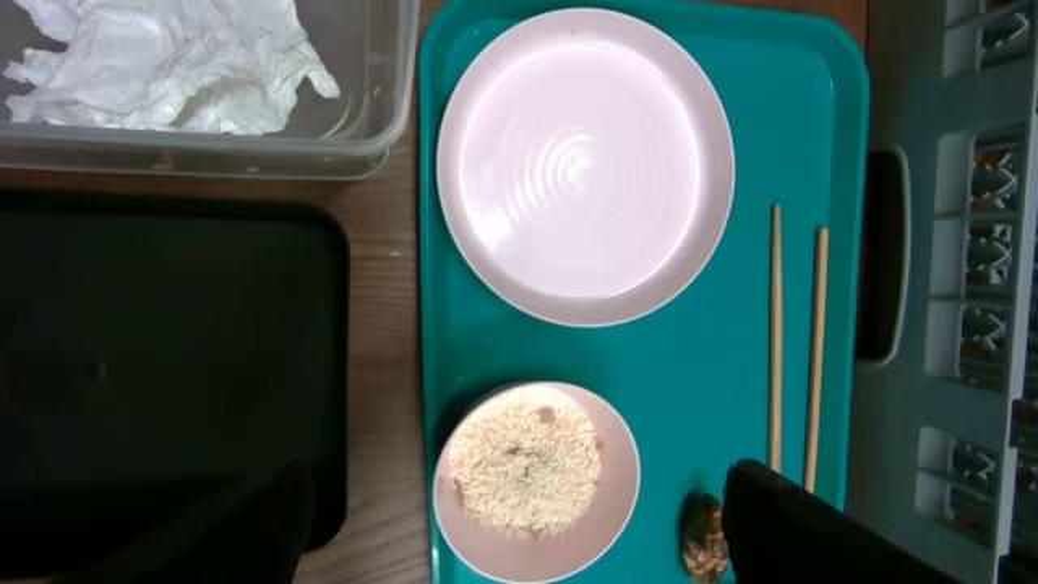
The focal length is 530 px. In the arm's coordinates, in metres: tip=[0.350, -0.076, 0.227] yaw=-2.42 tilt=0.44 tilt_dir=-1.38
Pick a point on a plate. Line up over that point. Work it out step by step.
Plate: pixel (586, 159)
Where the gripper would land: (430, 320)
Offset right in the image ≈ 0.094 m
Offset up in the image ≈ 0.098 m
Image right, in the arm's axes = (cos(yaw), sin(yaw)) = (cos(-2.42), sin(-2.42)) = (-0.751, -0.661)
Image up, in the arm's axes = (-sin(yaw), cos(yaw)) = (0.661, -0.751)
Move = offset right * image right + offset up * image up = 0.094 * (-0.751, -0.661) + 0.098 * (0.661, -0.751) = (-0.006, -0.136) m
Goal = tip + move = (0.350, -0.076) + (-0.006, -0.136) = (0.344, -0.212) m
Length of the move = sqrt((-0.006)^2 + (-0.136)^2) = 0.136 m
Lined up to begin with (within 0.02 m)? 0.136 >= 0.02, so no
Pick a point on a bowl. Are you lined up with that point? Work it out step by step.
Bowl: pixel (506, 558)
Where the gripper would land: (430, 320)
Offset right in the image ≈ 0.043 m
Offset up in the image ≈ -0.142 m
Image right, in the arm's axes = (cos(yaw), sin(yaw)) = (cos(-2.42), sin(-2.42)) = (-0.751, -0.661)
Image up, in the arm's axes = (-sin(yaw), cos(yaw)) = (0.661, -0.751)
Move = offset right * image right + offset up * image up = 0.043 * (-0.751, -0.661) + (-0.142) * (0.661, -0.751) = (-0.126, 0.078) m
Goal = tip + move = (0.350, -0.076) + (-0.126, 0.078) = (0.224, 0.002) m
Length of the move = sqrt((-0.126)^2 + 0.078^2) = 0.148 m
Lined up (within 0.02 m)? 0.148 >= 0.02, so no
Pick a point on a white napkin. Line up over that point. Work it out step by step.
White napkin: pixel (197, 65)
Where the gripper would land: (430, 320)
Offset right in the image ≈ -0.115 m
Offset up in the image ≈ 0.130 m
Image right, in the arm's axes = (cos(yaw), sin(yaw)) = (cos(-2.42), sin(-2.42)) = (-0.751, -0.661)
Image up, in the arm's axes = (-sin(yaw), cos(yaw)) = (0.661, -0.751)
Move = offset right * image right + offset up * image up = -0.115 * (-0.751, -0.661) + 0.130 * (0.661, -0.751) = (0.172, -0.022) m
Goal = tip + move = (0.350, -0.076) + (0.172, -0.022) = (0.522, -0.098) m
Length of the move = sqrt(0.172^2 + (-0.022)^2) = 0.173 m
Lined up to begin with (within 0.02 m)? 0.173 >= 0.02, so no
